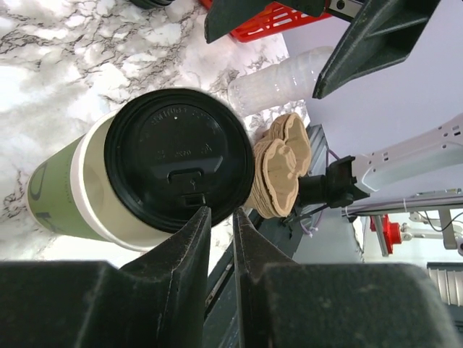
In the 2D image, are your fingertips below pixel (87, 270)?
Nope.
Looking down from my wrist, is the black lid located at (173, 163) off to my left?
Yep.
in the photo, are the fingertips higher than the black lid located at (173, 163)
Nope.
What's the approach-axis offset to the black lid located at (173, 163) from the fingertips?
Looks like 3 cm.
